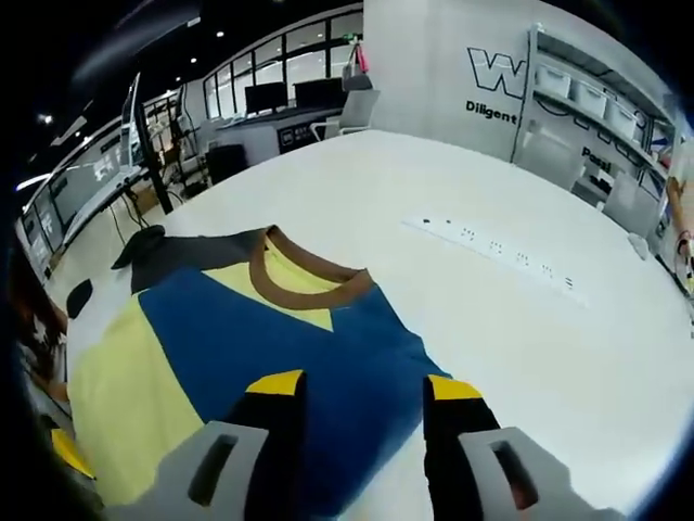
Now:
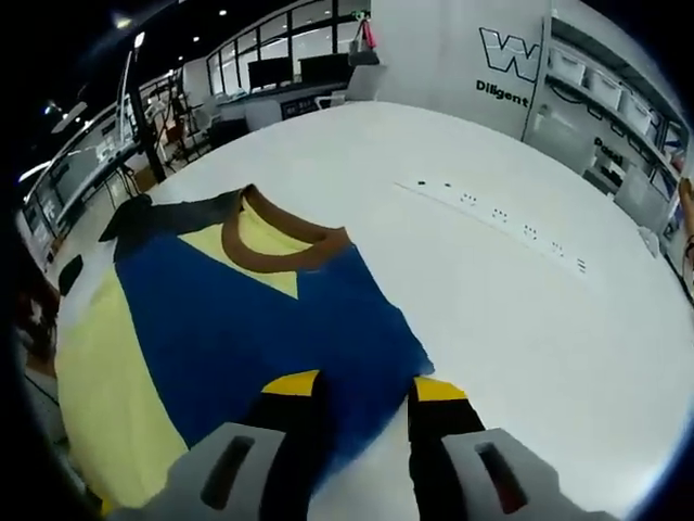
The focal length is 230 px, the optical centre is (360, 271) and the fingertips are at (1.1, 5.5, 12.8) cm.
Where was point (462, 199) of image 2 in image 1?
[462, 233]
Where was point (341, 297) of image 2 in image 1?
[370, 331]
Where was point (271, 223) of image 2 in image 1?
[297, 262]
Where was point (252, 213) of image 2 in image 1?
[276, 252]
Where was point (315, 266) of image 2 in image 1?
[345, 304]
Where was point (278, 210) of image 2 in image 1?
[302, 250]
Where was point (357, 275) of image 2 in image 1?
[383, 312]
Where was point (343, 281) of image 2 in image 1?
[371, 318]
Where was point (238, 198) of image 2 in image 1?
[261, 237]
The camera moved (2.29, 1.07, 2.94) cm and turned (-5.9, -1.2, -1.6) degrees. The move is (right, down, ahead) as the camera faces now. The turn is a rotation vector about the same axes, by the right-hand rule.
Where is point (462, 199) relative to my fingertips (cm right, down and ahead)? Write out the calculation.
In image 1: (462, 233)
Lens distortion: too large to triangulate
Depth ≈ 24.1 cm
Right of the camera ≈ 12.0 cm
Down from the camera ≈ -8.5 cm
From the fingertips = (right, down, depth) − fingertips = (12.0, -8.5, 24.1) − (1.1, 5.5, 12.8) = (10.9, -14.0, 11.3) cm
Between the fingers? no
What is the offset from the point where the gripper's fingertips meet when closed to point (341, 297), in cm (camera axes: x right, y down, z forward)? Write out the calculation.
In image 1: (370, 331)
Lens distortion: small
Without the rotation = (370, 331) rotated by (5.9, 1.2, 1.6) degrees = (373, 307)
Parallax in x = 373 − 341 = 32 px
Pixels from centre = 373 − 360 = 13 px
Depth = (focal length × move right − pixels from centre × move ahead) ÷ parallax = (230 × 2.29 − 13 × 2.94) ÷ 32 = (526.7 − 38.22) ÷ 32 = 488.48 ÷ 32 = 15.3 cm
Right of the camera = (x − centre x) × depth ÷ focal length = (341 − 360) × 15.3 ÷ 230 = -1.3 cm
Down from the camera = (y − centre y) × depth ÷ focal length = (297 − 271) × 15.3 ÷ 230 = 1.7 cm
From the fingertips = (right, down, depth) − fingertips = (-1.3, 1.7, 15.3) − (1.1, 5.5, 12.8) = (-2.4, -3.8, 2.5) cm
Between the fingers? no
